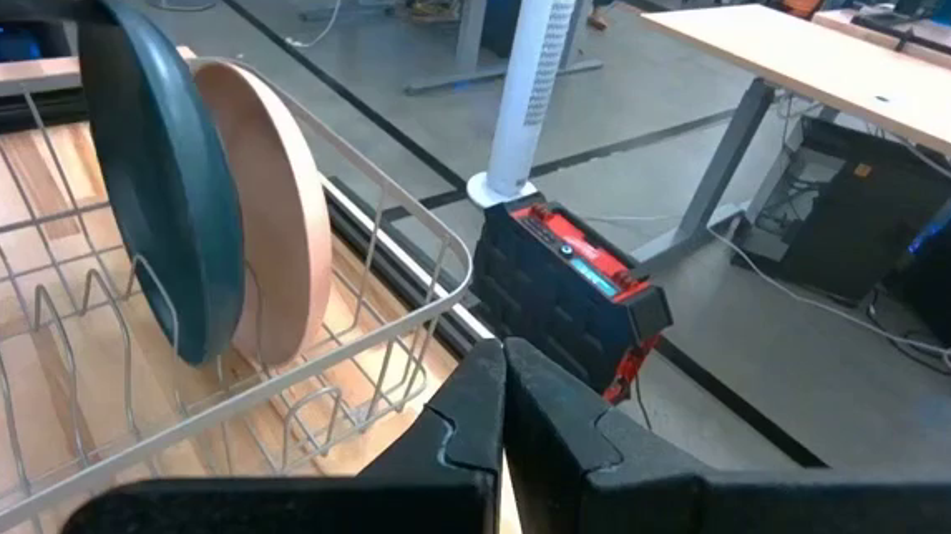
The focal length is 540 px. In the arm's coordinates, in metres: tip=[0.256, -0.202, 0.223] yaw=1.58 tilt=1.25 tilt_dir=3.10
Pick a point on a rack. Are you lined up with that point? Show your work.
Rack: at (78, 413)
Where the gripper would land if lowered straight down: below the picture
Error right in the picture ≈ -0.220 m
Error up in the picture ≈ 0.129 m
Picture right, in the arm's axes = (cos(yaw), sin(yaw)) = (cos(1.58), sin(1.58)) = (-0.009, 1.000)
Picture up, in the arm's axes = (-sin(yaw), cos(yaw)) = (-1.000, -0.009)
Move = error right × picture right + error up × picture up = -0.220 × (-0.009, 1.000) + 0.129 × (-1.000, -0.009) = (-0.127, -0.221) m
New position = tip + move = (0.256, -0.202) + (-0.127, -0.221) = (0.129, -0.423) m
Length of the move = √((-0.127)² + (-0.221)²) = 0.255 m
Lined up (within 0.02 m)? 0.255 ≥ 0.02, so no
